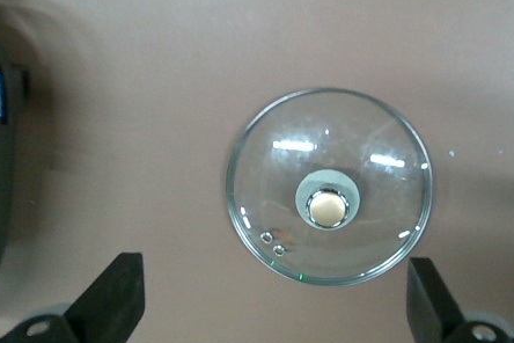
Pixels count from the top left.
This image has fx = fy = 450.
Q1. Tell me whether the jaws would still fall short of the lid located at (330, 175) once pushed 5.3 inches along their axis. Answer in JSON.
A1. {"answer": true}

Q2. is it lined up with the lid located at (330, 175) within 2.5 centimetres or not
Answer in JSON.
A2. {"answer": false}

